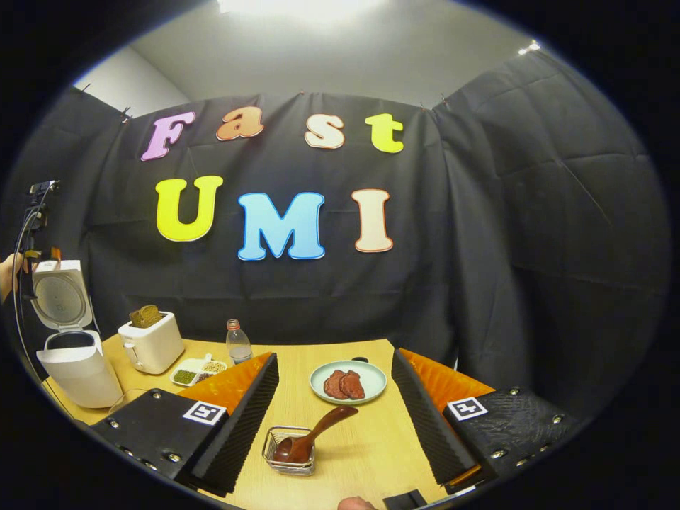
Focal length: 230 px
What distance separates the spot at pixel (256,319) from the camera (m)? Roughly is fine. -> roughly 0.84 m
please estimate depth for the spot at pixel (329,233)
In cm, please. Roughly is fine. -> roughly 88 cm
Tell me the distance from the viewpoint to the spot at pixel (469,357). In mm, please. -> roughly 644 mm
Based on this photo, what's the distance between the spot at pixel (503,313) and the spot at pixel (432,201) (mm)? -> roughly 611 mm
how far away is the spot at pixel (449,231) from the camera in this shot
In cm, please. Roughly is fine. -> roughly 91 cm
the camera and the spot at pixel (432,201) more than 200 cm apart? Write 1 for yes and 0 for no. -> 0
